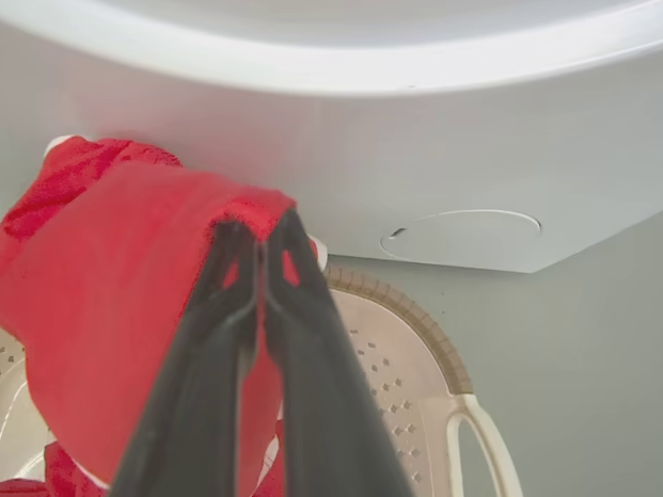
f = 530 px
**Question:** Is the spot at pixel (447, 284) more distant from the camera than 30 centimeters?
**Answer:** yep

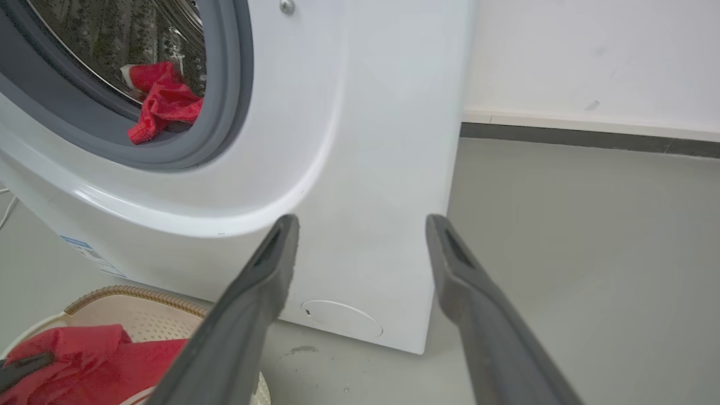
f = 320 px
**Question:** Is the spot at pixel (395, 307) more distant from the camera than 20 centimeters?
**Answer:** yep

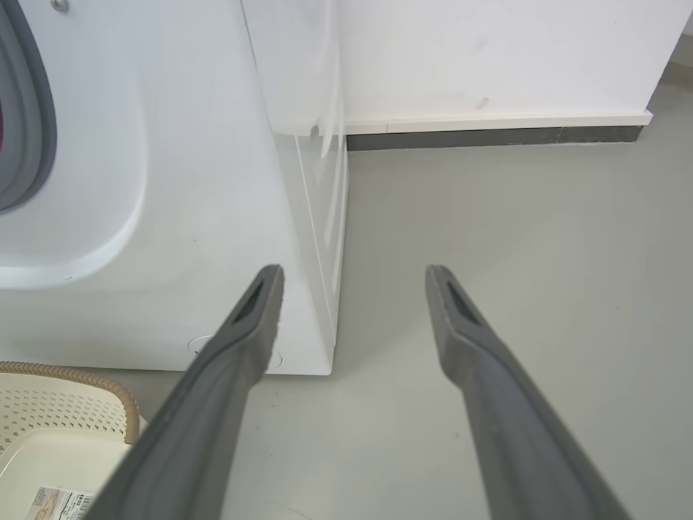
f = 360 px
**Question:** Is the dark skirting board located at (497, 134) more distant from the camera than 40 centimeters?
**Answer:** yep

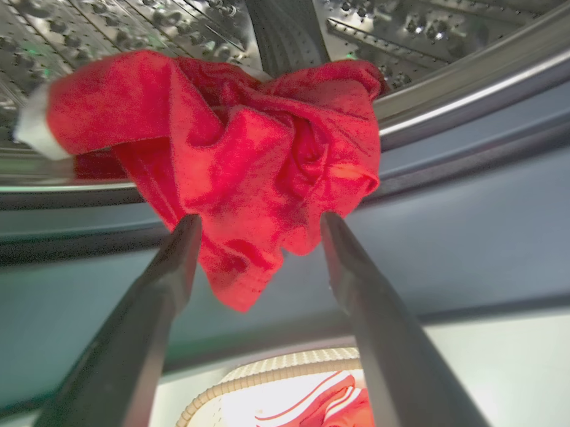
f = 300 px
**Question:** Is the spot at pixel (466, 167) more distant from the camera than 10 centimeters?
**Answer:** yep

